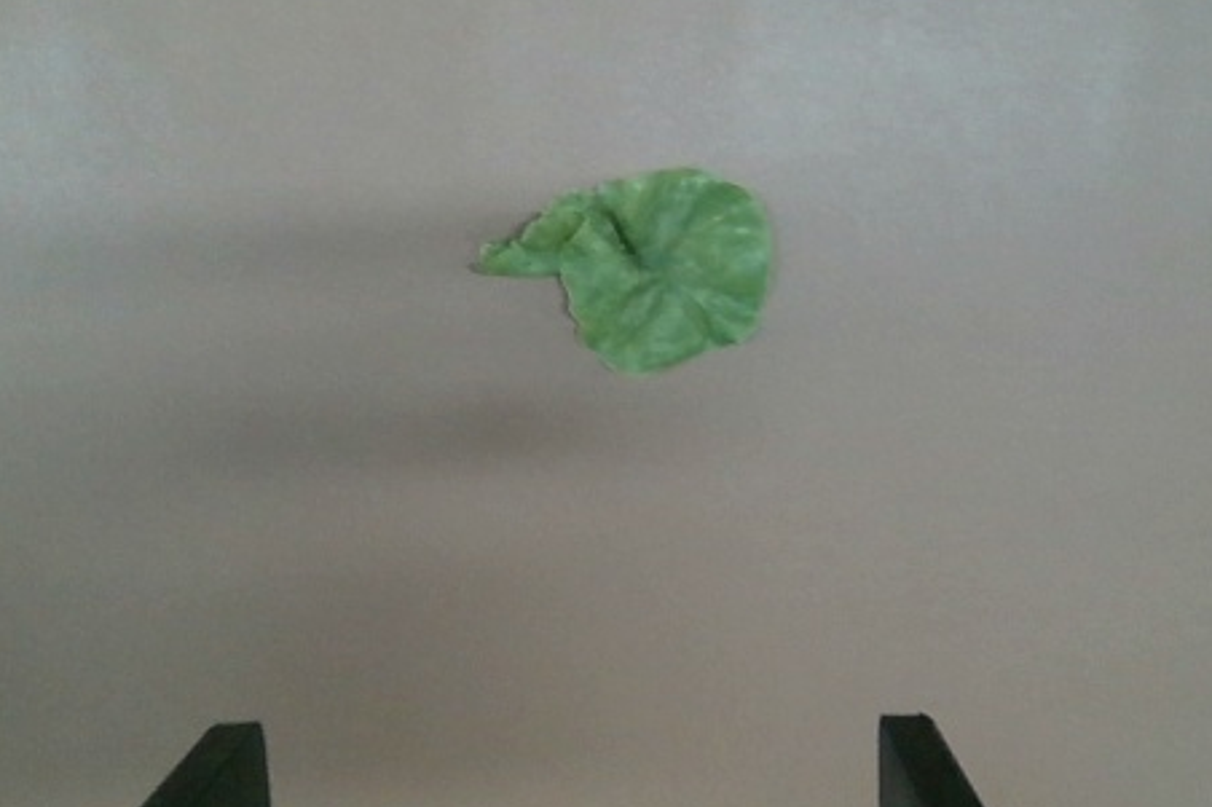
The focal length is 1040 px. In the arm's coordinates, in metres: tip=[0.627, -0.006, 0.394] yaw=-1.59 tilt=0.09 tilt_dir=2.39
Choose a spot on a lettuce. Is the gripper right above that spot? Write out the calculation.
Lettuce: pixel (652, 269)
Where the gripper would land: (660, 333)
Error right in the picture ~ -0.005 m
Error up in the picture ~ 0.034 m
Picture right, in the arm's axes = (cos(yaw), sin(yaw)) = (cos(-1.59), sin(-1.59)) = (-0.019, -1.000)
Picture up, in the arm's axes = (-sin(yaw), cos(yaw)) = (1.000, -0.019)
Move = error right * picture right + error up * picture up = -0.005 * (-0.019, -1.000) + 0.034 * (1.000, -0.019) = (0.034, 0.004) m
New position = tip + move = (0.627, -0.006) + (0.034, 0.004) = (0.661, -0.002) m
Distance to move = sqrt(0.034**2 + 0.004**2) = 0.034 m
Lined up (within 0.02 m)? 0.034 >= 0.02, so no
